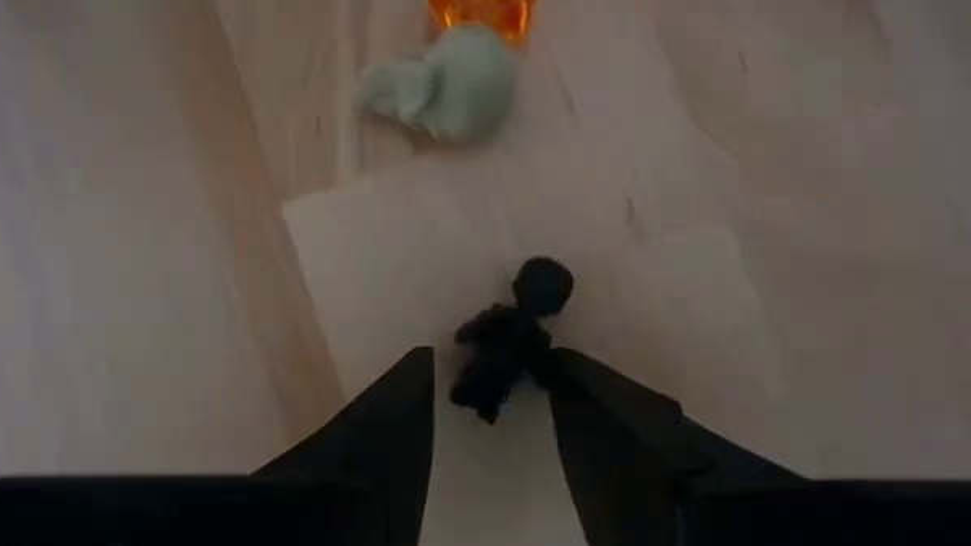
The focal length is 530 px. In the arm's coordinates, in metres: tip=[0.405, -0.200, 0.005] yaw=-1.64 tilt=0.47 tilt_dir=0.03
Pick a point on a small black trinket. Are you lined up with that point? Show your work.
Small black trinket: pixel (503, 346)
Going straight down, the gripper lands at: (506, 374)
Gap right in the picture ~ -0.001 m
Gap up in the picture ~ 0.006 m
Picture right, in the arm's axes = (cos(yaw), sin(yaw)) = (cos(-1.64), sin(-1.64)) = (-0.069, -0.998)
Picture up, in the arm's axes = (-sin(yaw), cos(yaw)) = (0.998, -0.069)
Move = gap right * picture right + gap up * picture up = -0.001 * (-0.069, -0.998) + 0.006 * (0.998, -0.069) = (0.006, 0.001) m
Target = tip + move = (0.405, -0.200) + (0.006, 0.001) = (0.411, -0.199) m
Distance to move = sqrt(0.006**2 + 0.001**2) = 0.006 m
Lined up (within 0.02 m)? 0.006 < 0.02, so yes
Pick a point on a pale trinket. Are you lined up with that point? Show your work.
Pale trinket: pixel (446, 84)
Going straight down, the gripper lands at: (506, 374)
Gap right in the picture ~ -0.012 m
Gap up in the picture ~ 0.058 m
Picture right, in the arm's axes = (cos(yaw), sin(yaw)) = (cos(-1.64), sin(-1.64)) = (-0.069, -0.998)
Picture up, in the arm's axes = (-sin(yaw), cos(yaw)) = (0.998, -0.069)
Move = gap right * picture right + gap up * picture up = -0.012 * (-0.069, -0.998) + 0.058 * (0.998, -0.069) = (0.059, 0.008) m
Target = tip + move = (0.405, -0.200) + (0.059, 0.008) = (0.464, -0.192) m
Distance to move = sqrt(0.059**2 + 0.008**2) = 0.060 m
Lined up (within 0.02 m)? 0.060 >= 0.02, so no
